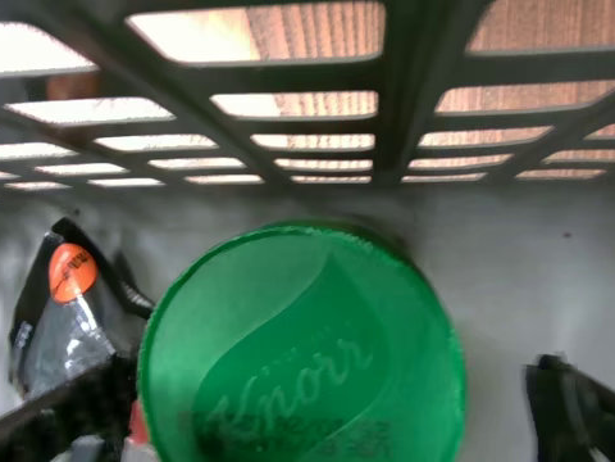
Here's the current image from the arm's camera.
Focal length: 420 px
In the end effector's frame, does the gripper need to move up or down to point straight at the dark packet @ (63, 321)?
Down.
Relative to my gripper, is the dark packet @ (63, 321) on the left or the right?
Left.
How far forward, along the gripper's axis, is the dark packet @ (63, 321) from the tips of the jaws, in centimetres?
5.1 centimetres.
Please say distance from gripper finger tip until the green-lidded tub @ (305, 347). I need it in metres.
0.012 metres.
